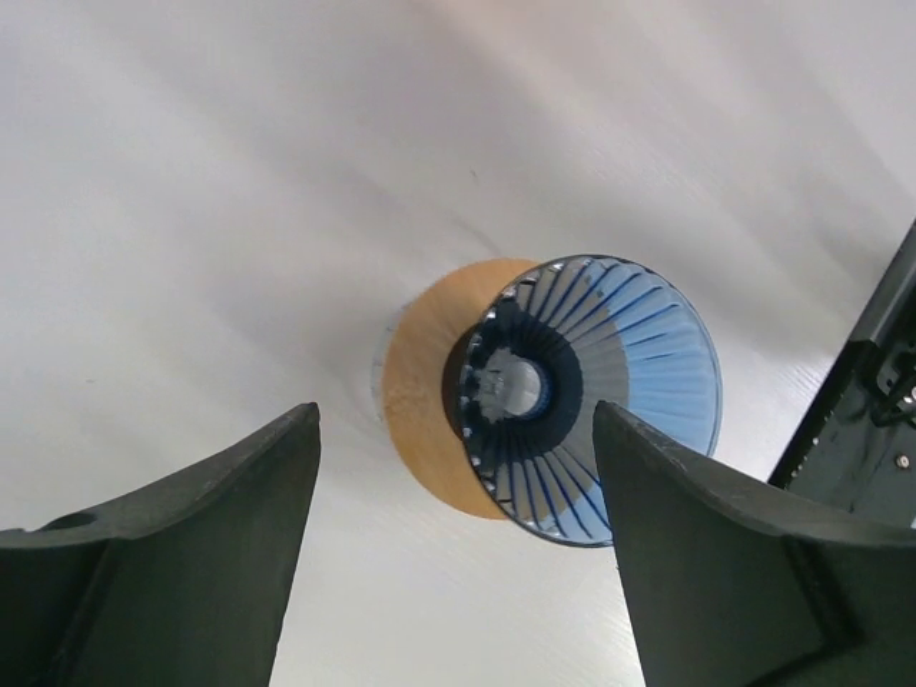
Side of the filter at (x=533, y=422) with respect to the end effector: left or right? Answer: Right
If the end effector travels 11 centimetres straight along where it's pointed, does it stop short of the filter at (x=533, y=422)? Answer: No
